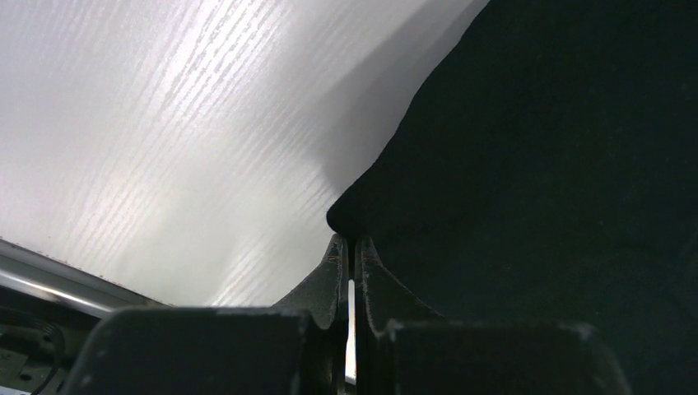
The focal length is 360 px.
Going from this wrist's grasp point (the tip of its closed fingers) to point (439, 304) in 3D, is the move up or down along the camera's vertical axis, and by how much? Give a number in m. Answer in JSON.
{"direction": "down", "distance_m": 0.049}

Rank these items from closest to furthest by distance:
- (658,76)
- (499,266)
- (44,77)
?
1. (44,77)
2. (658,76)
3. (499,266)

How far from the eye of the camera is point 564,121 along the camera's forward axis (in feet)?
0.580

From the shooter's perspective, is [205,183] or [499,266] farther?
[499,266]

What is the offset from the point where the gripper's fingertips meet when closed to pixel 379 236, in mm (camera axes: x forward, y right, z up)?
(44, 14, -2)

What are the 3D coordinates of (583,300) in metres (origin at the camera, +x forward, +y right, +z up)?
(0.246, 0.159, -0.070)

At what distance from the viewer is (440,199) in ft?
0.633

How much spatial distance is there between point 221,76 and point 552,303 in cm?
24.8

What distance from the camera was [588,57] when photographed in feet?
0.528

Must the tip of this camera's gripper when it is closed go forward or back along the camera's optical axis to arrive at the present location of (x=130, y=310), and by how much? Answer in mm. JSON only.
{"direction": "back", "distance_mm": 114}

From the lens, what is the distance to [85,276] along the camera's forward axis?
19.4cm

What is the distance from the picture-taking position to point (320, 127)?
0.168 m

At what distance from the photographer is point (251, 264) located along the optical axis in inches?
8.01

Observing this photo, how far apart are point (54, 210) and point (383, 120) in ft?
0.546

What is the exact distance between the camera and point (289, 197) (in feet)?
0.606

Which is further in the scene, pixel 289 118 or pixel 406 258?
pixel 406 258

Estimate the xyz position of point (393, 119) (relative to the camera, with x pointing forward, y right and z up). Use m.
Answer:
(0.170, 0.018, 0.039)

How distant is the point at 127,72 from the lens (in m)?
0.145

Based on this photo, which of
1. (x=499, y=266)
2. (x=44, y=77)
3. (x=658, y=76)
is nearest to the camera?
(x=44, y=77)

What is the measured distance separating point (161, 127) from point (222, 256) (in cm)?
7.7

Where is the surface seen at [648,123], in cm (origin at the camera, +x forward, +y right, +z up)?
(18.3, 15.3, 4.1)

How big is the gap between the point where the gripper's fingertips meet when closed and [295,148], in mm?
55

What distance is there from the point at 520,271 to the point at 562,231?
36 millimetres

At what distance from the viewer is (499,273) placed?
226mm

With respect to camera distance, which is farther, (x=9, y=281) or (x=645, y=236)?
(x=645, y=236)

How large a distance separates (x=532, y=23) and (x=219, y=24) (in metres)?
0.130

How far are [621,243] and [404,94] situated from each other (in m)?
0.177
